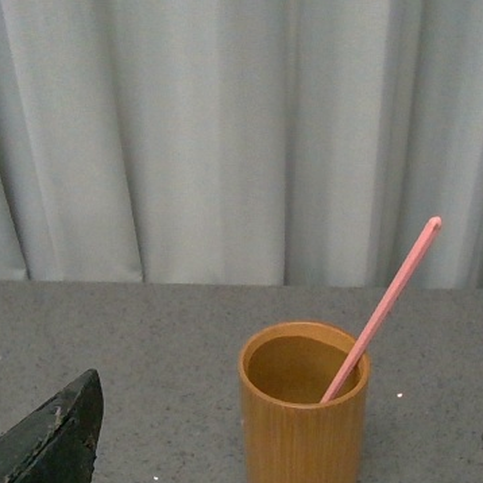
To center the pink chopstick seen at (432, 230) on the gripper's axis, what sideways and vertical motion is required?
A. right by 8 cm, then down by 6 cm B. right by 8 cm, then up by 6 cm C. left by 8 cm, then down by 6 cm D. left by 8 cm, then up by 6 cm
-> A
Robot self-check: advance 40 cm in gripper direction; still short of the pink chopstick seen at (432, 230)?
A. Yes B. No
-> B
